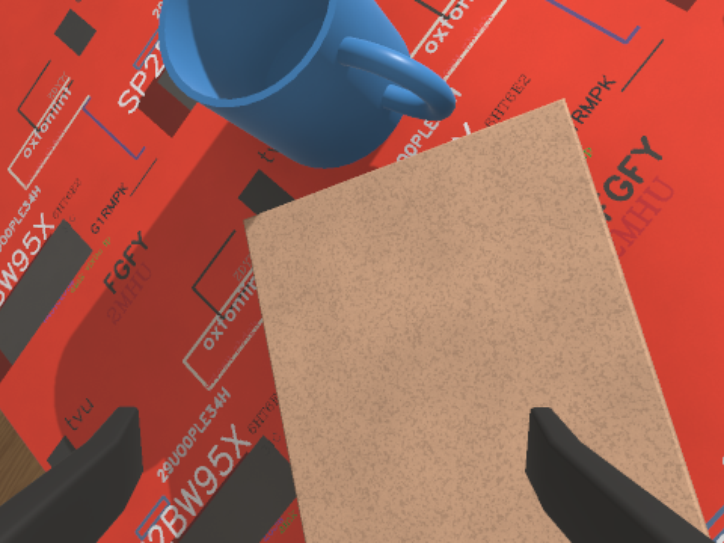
Give the depth of the mug near (319, 92) relative to the camera. Answer: 0.264 m.
the depth at the box near (456, 340)? Answer: 0.242 m.
How much distance lies between the box near (456, 340) and the surface at (183, 325), point to point? Answer: 0.158 m.
I'm trying to figure out if the surface at (58, 263) or the surface at (635, 145) is closer to the camera. Which? Answer: The surface at (635, 145).
How far off is the surface at (664, 442) from whoever took this picture? Answer: 0.214 m.
Is it the case that the surface at (183, 325) is closer to the camera than the surface at (260, 133)? Answer: No.
Tell me how far into the scene the surface at (605, 352) sits, measured from the camera. Answer: 0.224 m.
From the camera, how far is the surface at (421, 168)? Answer: 0.255 m.
